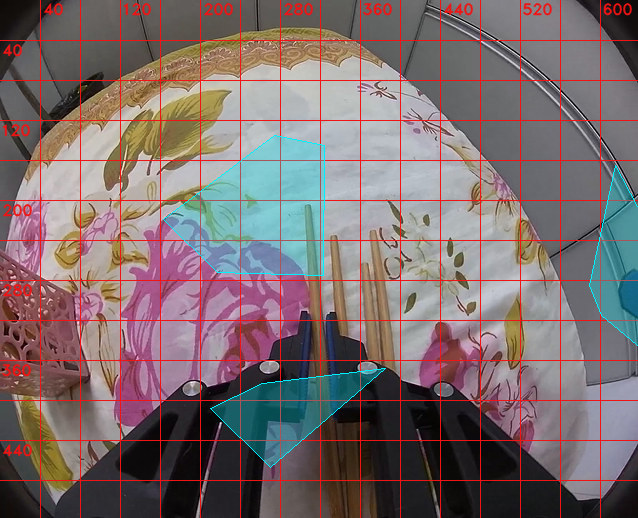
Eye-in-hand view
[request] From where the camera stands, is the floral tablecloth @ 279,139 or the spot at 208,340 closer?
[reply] spot at 208,340
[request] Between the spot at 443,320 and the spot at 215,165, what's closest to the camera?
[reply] spot at 443,320
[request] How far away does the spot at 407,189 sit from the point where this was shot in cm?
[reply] 16.7
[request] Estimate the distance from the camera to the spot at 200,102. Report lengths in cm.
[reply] 19.2
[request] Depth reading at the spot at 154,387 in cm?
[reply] 10.4
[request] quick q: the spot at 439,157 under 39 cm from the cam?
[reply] yes
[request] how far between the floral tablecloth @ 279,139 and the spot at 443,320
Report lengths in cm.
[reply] 17.5
